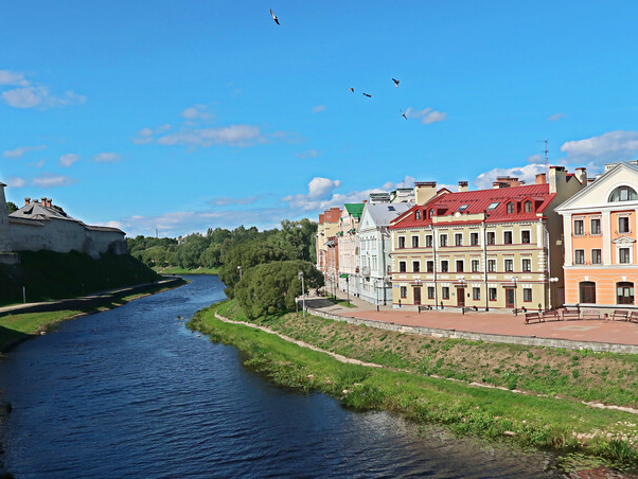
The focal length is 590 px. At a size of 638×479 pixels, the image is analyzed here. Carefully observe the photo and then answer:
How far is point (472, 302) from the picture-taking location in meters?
54.5

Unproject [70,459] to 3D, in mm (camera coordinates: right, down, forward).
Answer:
(-12025, 10666, 28022)

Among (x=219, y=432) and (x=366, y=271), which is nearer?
(x=219, y=432)

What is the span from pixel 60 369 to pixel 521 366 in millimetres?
37342

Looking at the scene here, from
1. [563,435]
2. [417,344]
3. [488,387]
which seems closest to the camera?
[563,435]

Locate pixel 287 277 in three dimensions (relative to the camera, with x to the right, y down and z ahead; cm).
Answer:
(-339, 417, 6389)

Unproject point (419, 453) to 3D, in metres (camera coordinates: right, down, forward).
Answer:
(4.80, 10.23, 27.36)

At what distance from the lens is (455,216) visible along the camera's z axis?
184 feet

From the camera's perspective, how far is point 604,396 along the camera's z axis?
98.3 ft

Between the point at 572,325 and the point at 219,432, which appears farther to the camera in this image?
the point at 572,325

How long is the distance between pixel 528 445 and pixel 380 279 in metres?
37.4

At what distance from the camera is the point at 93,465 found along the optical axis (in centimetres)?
2716

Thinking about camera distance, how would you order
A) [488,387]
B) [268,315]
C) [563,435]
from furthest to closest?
[268,315] > [488,387] > [563,435]

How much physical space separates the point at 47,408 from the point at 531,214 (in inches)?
1609

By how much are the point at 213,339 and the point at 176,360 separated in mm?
11440

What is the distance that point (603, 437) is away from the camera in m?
26.3

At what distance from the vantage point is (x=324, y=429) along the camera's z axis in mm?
31442

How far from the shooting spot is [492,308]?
174 ft

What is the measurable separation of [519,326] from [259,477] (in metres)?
25.6

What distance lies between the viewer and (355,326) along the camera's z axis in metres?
50.0

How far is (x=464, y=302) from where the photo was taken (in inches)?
2162

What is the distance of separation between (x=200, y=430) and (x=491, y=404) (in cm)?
1604

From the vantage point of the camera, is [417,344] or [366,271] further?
[366,271]
